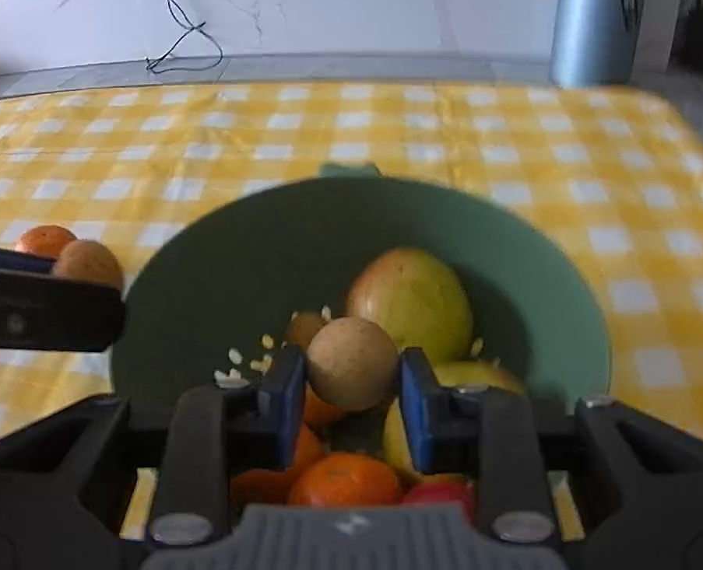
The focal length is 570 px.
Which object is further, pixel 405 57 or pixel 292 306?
pixel 405 57

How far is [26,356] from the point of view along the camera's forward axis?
31.3 centimetres

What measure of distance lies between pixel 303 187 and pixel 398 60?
1505 millimetres

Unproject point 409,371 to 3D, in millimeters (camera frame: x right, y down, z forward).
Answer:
(13, 19, 126)

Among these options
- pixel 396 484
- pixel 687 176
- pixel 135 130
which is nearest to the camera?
pixel 396 484

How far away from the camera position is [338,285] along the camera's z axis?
0.321 meters

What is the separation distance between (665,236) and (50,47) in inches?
77.93

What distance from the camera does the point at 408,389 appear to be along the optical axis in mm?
123

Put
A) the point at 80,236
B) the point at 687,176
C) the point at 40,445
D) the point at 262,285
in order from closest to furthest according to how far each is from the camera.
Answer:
the point at 40,445 < the point at 262,285 < the point at 80,236 < the point at 687,176

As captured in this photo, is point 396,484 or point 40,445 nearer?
point 40,445

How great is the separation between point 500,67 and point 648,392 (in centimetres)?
153.2

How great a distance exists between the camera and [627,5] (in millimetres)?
1278

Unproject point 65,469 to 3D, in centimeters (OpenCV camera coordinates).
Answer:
(-3.7, 2.5, 6.7)

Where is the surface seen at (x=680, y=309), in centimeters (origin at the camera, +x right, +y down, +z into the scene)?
(20.6, 2.0, 32.7)

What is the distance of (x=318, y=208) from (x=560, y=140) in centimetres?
28.2

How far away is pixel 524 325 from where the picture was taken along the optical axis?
27.5 cm

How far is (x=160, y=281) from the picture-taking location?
0.255 metres

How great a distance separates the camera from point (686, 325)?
31.6 centimetres

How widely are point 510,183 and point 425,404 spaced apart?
355mm

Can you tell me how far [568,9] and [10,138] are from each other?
141.1 cm

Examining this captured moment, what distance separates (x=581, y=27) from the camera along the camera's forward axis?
1371 mm

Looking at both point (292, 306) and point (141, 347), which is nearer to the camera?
point (141, 347)

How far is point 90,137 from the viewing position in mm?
512
